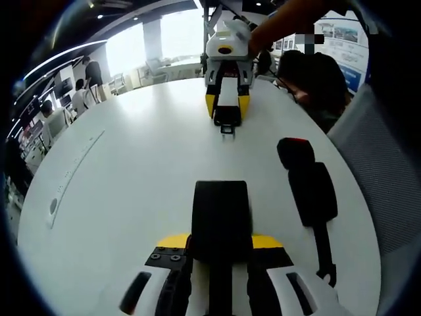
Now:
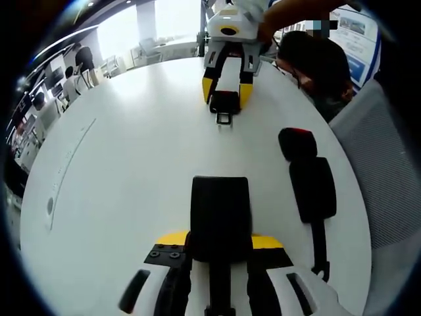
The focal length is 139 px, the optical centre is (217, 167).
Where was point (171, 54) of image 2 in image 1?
[176, 74]
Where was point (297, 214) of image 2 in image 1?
[298, 219]
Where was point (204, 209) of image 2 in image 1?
[205, 208]
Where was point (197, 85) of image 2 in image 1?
[201, 102]
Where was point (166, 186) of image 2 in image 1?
[169, 192]
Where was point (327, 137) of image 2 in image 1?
[326, 146]
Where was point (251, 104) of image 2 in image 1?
[251, 116]
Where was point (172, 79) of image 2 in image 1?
[177, 97]
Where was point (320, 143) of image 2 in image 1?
[317, 151]
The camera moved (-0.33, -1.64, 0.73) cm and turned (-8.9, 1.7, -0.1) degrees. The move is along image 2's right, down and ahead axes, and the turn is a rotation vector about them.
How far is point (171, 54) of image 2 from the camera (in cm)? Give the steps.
Same point in image 1: (176, 74)
Lens distortion: too large to triangulate
Depth by eye ≈ 134.2 cm
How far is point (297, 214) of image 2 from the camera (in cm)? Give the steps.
Same point in image 1: (298, 219)
Lens distortion: too large to triangulate
Depth by eye ≈ 12.9 cm
